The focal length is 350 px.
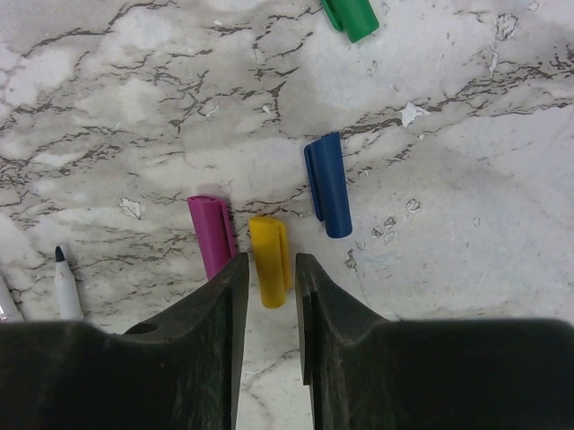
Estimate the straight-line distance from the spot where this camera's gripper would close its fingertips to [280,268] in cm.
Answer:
0.7

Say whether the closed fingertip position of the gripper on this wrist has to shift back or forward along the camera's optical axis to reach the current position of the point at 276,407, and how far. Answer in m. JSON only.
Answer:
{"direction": "forward", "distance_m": 0.039}

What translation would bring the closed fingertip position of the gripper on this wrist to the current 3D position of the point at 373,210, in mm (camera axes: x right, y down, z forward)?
(43, -21, 1)

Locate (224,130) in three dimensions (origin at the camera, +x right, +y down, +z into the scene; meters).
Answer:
(-0.026, -0.035, 0.142)

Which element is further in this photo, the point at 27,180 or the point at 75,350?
the point at 27,180

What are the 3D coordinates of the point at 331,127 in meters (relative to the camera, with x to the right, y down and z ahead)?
(0.017, -0.035, 0.140)

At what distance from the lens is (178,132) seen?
142 millimetres

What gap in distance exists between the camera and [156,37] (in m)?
0.131

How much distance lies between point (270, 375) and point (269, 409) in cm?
2.3

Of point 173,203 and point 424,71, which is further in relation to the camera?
point 173,203

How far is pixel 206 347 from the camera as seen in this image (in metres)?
0.070

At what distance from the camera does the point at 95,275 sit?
16.6cm

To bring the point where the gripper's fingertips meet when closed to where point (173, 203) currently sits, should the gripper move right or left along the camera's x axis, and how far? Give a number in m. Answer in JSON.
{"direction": "left", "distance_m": 0.043}

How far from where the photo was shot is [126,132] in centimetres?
14.3

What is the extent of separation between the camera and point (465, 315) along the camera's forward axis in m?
0.165

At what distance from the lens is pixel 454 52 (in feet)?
0.423

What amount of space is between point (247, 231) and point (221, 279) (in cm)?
4.8

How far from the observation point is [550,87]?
13.1cm

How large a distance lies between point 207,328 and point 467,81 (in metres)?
0.126

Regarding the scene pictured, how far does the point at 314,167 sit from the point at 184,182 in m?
0.055

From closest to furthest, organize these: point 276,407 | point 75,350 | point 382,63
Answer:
point 75,350, point 382,63, point 276,407

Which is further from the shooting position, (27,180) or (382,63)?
(27,180)

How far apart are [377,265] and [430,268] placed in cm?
2.4

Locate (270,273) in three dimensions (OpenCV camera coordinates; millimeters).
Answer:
(-8, 25, 153)

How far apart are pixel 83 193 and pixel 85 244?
2.4 centimetres

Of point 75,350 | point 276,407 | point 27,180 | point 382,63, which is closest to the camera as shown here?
point 75,350

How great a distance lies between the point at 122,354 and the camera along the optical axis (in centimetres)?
4.1
